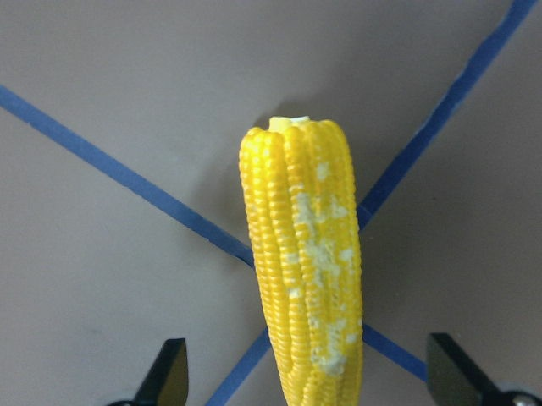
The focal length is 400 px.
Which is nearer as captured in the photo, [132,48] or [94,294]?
[132,48]

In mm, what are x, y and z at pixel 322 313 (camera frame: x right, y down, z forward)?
(20, 51, 182)

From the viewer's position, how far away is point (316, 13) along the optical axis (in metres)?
0.198

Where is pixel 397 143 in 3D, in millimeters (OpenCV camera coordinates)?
(65, -32, 215)

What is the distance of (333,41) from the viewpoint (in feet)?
0.661

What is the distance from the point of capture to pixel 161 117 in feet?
0.687

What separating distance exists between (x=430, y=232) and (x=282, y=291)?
99 millimetres

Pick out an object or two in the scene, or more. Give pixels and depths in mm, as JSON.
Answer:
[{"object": "corn cob", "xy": [305, 263], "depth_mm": 175}]

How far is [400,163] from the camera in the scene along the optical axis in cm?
21.7

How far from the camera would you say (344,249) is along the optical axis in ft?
0.587

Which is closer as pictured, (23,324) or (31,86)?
(31,86)

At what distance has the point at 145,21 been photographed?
0.647 feet

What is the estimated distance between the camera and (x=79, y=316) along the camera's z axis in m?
0.233

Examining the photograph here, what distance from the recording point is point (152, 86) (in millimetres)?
205

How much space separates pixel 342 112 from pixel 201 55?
7.9 cm

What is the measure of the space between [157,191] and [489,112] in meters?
0.184

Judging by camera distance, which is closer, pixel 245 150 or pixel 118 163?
pixel 245 150

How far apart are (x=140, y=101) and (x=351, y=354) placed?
0.167 metres
